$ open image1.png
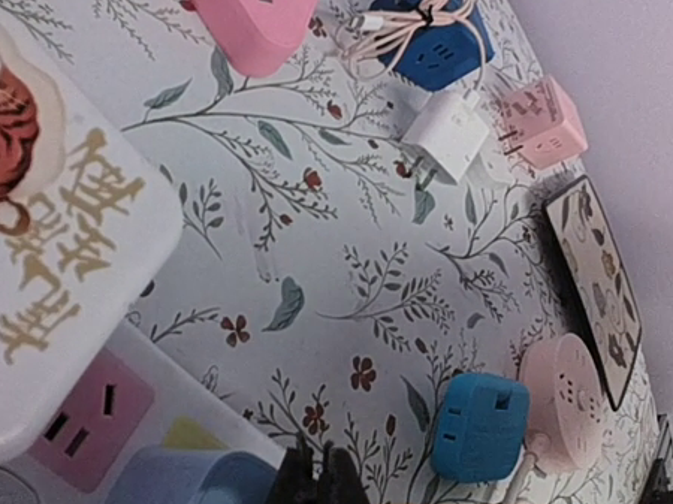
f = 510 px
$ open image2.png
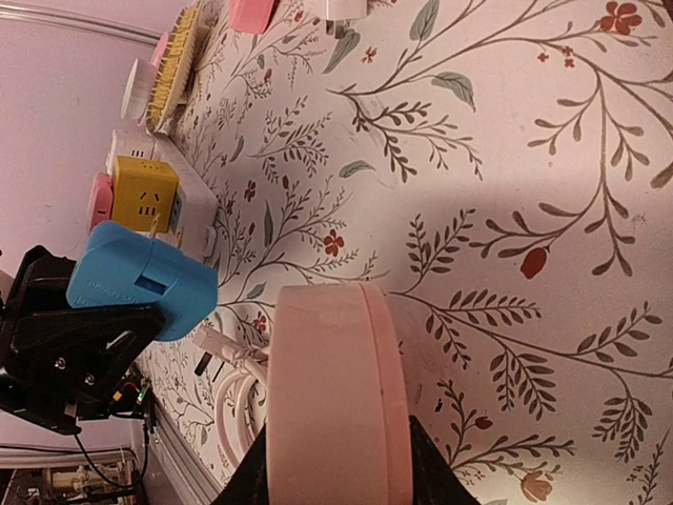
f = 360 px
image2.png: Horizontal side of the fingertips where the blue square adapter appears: left
